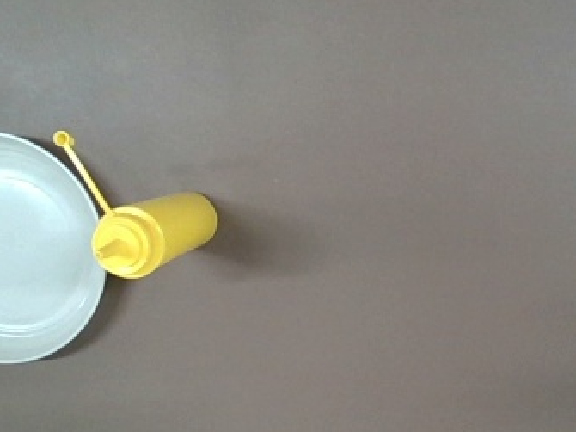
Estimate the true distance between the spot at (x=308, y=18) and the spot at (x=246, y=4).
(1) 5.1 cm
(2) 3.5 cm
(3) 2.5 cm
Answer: (1) 5.1 cm
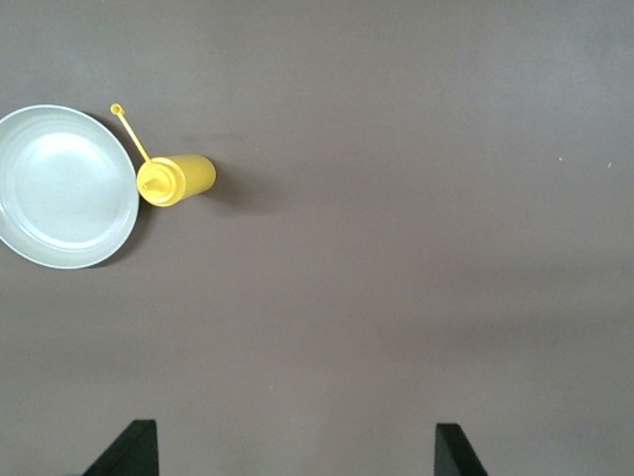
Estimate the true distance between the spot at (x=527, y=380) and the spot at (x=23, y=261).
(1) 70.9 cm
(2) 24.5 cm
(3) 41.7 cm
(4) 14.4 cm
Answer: (1) 70.9 cm
